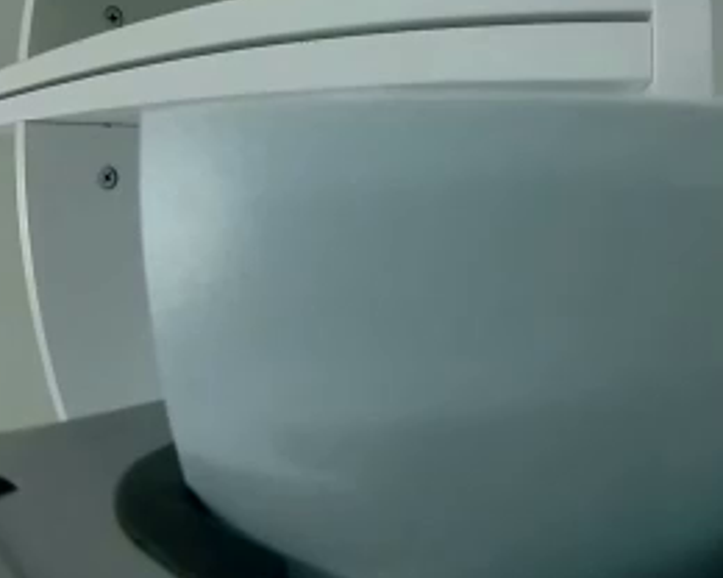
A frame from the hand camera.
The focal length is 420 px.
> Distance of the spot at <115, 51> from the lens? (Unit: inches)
6.4 in
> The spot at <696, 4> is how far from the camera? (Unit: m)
0.062 m
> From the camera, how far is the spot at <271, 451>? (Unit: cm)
8.2 cm
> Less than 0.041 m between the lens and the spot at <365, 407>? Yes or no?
no
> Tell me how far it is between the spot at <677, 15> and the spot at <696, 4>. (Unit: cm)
0.6 cm
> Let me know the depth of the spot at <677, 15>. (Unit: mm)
66 mm
